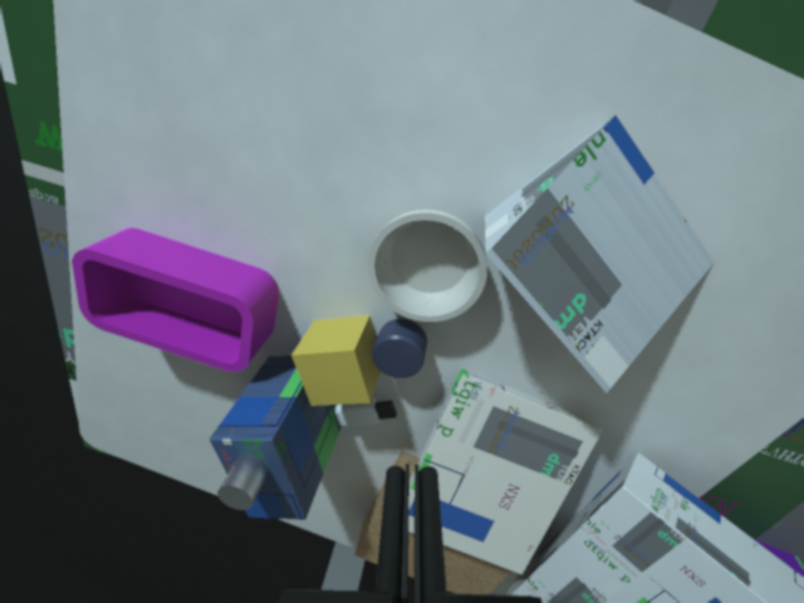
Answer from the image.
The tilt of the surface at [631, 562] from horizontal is 32°.
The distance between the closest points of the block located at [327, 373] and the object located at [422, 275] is 2.3 centimeters.
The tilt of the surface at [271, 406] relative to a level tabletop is 90°.
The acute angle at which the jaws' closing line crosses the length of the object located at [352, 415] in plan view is 16°.
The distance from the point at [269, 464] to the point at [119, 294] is 14.3 centimeters.
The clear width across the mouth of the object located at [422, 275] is 5.3 centimeters.
